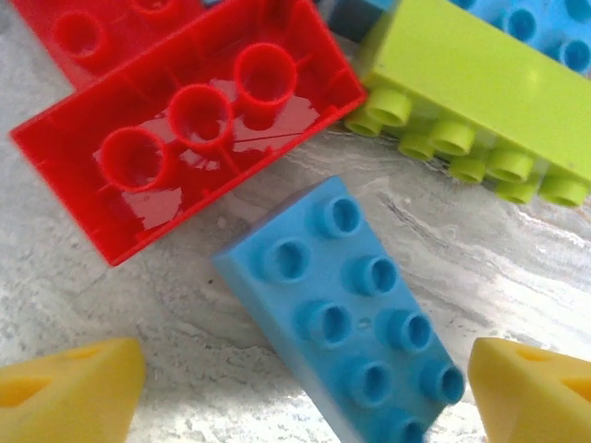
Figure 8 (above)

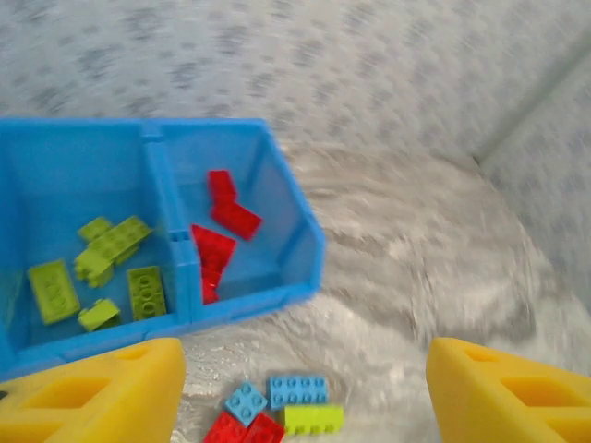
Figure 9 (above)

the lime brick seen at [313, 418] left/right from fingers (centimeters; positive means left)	-1.0
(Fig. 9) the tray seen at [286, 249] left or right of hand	left
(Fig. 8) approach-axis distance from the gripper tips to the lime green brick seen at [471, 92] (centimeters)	0.8
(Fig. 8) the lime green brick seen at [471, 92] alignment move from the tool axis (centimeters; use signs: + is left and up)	(-3.3, 6.4)
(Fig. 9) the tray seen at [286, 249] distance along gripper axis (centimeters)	33.8
